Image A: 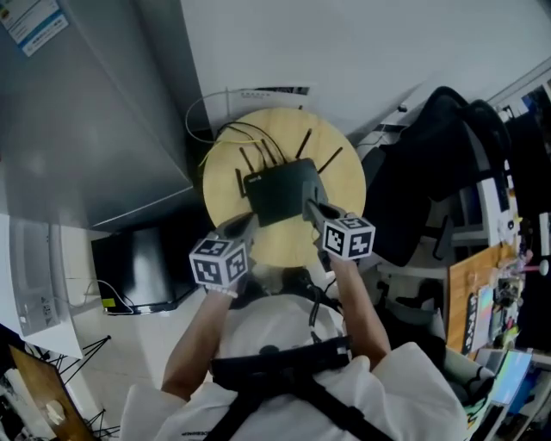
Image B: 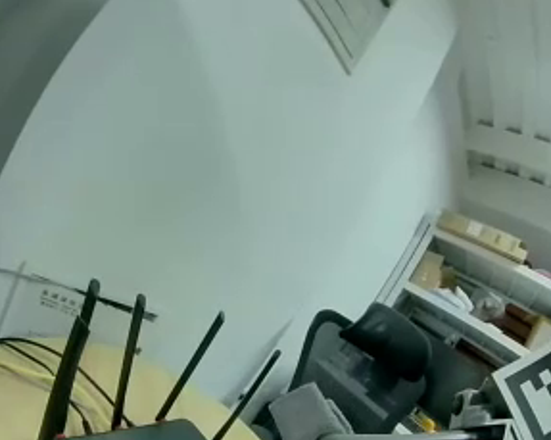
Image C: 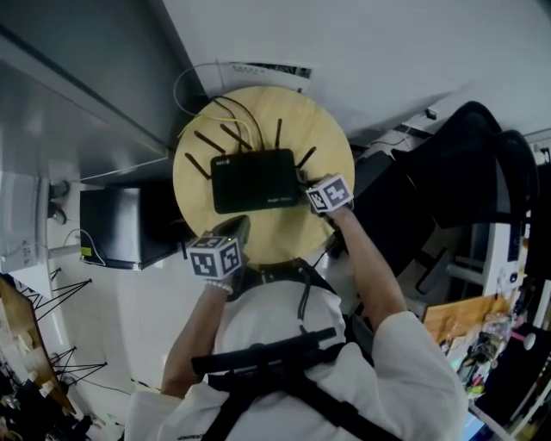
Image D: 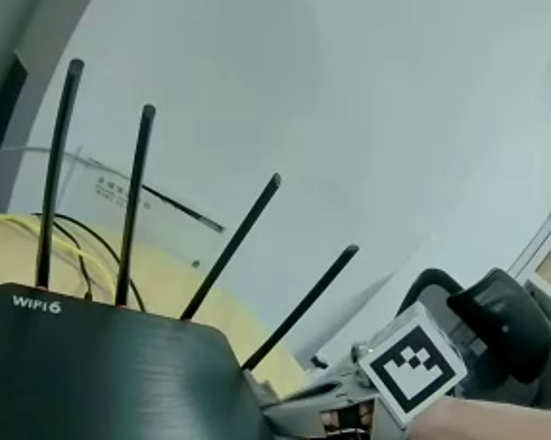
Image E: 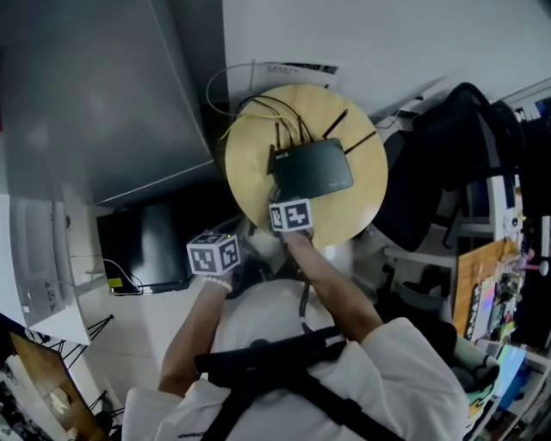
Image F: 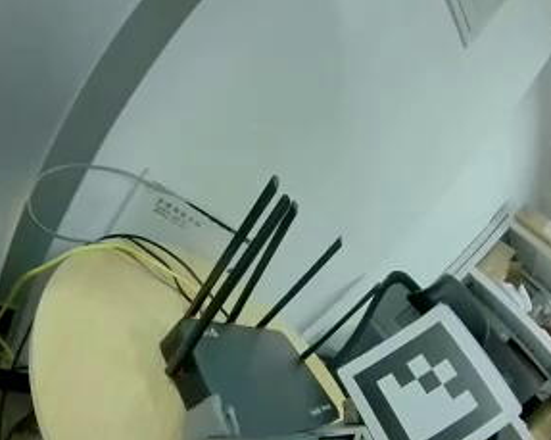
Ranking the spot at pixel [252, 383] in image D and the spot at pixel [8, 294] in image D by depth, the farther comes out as the spot at pixel [252, 383] in image D.
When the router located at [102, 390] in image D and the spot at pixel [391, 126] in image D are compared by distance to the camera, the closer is the router located at [102, 390] in image D.
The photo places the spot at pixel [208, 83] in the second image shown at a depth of 0.57 m.
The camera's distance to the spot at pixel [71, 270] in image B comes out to 0.46 m.
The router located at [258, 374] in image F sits 0.32 m from the camera.
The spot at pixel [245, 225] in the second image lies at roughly 0.72 m from the camera.
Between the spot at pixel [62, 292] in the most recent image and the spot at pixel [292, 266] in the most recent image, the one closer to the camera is the spot at pixel [62, 292] in the most recent image.
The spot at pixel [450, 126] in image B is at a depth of 2.06 m.
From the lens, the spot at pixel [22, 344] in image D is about 0.14 m away.
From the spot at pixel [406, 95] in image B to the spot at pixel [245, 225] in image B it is 0.81 m.
